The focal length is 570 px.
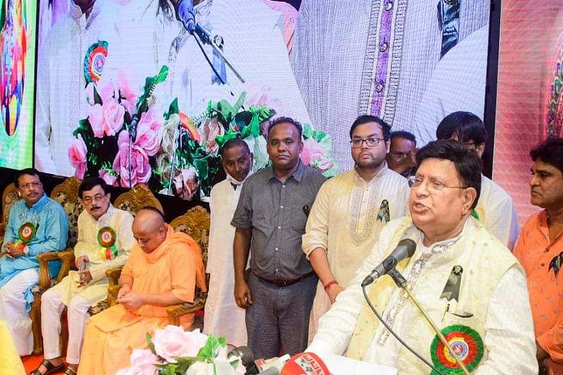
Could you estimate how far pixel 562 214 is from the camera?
223 cm

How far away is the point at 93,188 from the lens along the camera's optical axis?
4.22 metres

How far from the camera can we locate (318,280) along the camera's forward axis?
323cm

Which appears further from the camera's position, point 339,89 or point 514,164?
point 339,89

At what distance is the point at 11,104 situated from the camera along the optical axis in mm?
6940

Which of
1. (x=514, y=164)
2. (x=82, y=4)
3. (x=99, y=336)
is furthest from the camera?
(x=82, y=4)

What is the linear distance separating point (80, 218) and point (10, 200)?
1.54 meters

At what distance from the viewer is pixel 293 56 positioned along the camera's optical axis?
12.8 feet

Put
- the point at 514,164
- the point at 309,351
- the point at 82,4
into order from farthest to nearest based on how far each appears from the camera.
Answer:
1. the point at 82,4
2. the point at 514,164
3. the point at 309,351

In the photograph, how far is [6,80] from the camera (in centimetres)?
702

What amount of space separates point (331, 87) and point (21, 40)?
4.62 metres

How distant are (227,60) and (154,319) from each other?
196 cm

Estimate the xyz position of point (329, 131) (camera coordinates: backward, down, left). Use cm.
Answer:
(-371, -36, -32)

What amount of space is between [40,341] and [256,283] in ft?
6.70

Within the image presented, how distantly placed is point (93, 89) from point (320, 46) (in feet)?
9.32

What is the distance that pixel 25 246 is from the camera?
4569 millimetres

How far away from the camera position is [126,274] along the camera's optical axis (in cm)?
373

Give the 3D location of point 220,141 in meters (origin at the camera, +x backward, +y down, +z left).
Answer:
(-4.40, -0.35, 0.46)

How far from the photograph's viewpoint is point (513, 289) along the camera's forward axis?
62.0 inches

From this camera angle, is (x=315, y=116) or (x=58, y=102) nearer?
(x=315, y=116)

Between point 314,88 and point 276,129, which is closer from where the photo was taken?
point 276,129

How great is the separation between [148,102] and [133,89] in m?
0.25

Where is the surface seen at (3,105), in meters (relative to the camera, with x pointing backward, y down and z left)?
(-7.07, -0.99, 3.33)
